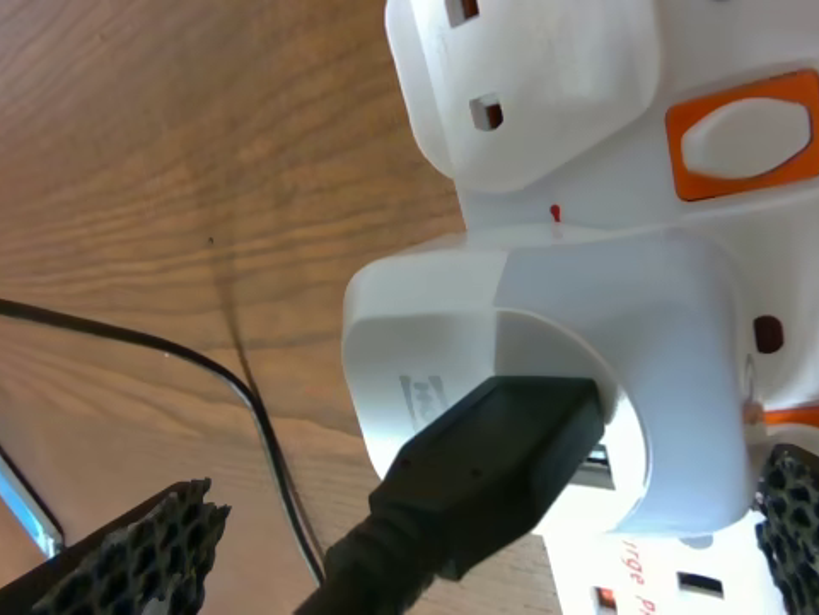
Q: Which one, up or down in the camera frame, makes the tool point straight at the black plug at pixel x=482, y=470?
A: up
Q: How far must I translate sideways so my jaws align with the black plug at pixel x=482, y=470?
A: right 2 mm
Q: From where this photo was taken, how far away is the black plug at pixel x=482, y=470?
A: 54 mm
